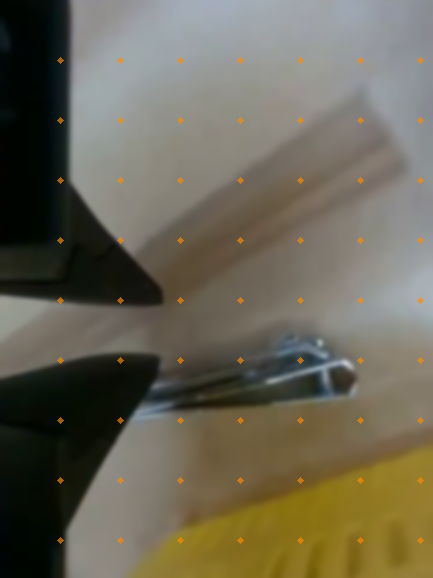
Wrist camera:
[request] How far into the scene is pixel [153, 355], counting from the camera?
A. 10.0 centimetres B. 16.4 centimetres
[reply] A.
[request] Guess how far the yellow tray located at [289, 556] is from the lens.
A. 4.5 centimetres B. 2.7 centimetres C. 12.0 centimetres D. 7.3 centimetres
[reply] D.
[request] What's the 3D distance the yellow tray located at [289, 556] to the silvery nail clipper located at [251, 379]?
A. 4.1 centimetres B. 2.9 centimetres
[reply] A.
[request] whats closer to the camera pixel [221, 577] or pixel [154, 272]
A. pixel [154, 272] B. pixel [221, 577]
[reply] B.
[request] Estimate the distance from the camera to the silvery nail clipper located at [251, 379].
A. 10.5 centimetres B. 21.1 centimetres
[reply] A.
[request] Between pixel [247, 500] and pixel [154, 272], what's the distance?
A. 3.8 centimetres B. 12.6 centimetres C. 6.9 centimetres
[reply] C.
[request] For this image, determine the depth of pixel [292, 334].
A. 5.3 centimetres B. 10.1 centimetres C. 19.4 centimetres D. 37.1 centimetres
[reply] B.
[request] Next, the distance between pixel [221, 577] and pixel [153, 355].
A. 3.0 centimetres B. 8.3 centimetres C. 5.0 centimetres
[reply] C.
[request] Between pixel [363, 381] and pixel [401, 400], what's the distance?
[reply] 1.0 centimetres
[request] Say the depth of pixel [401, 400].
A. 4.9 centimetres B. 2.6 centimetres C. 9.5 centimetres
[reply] C.
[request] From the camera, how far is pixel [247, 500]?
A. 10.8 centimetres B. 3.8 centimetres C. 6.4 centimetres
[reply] A.
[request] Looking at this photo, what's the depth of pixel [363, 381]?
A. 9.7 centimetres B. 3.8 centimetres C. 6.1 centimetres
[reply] A.
